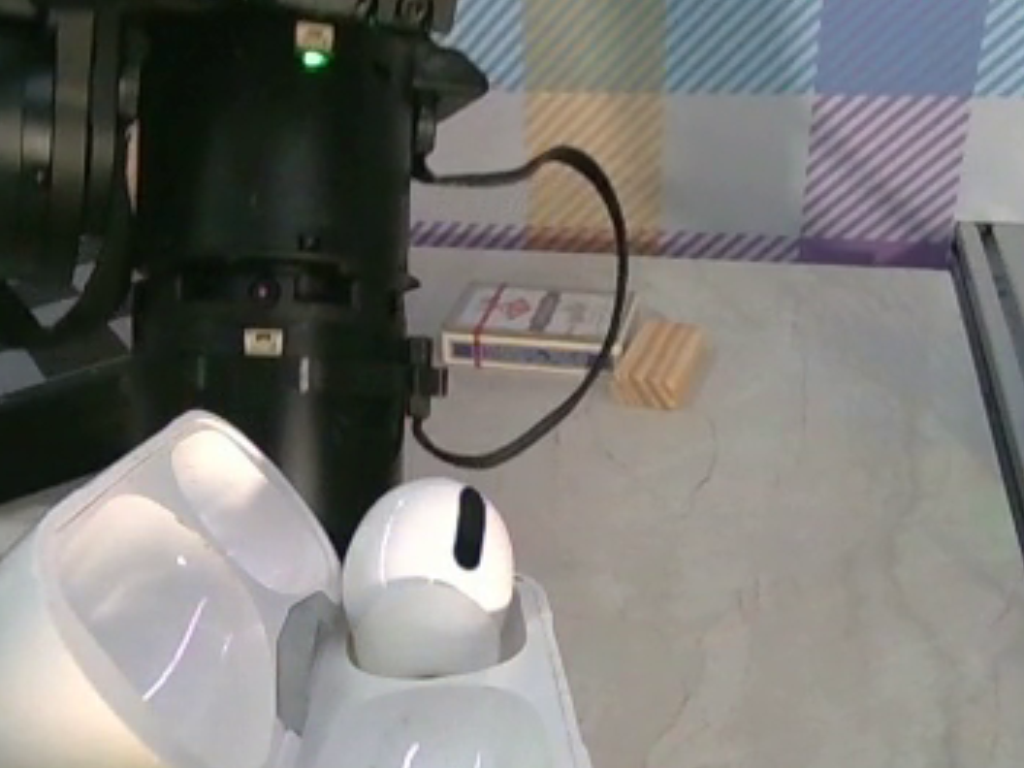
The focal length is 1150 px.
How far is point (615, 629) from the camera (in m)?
0.395
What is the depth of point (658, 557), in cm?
42.8
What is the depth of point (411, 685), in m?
0.078
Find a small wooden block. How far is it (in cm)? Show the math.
Location: (667, 359)
Edges: (630, 350), (698, 383)
Apparent size = √((698 − 630)² + (383 − 350)²) = 76 px
Real size ≈ 3.5 cm
Distance from the camera = focal length × real size / apparent size = 1150 × 3.5 / 76 = 53.0 cm
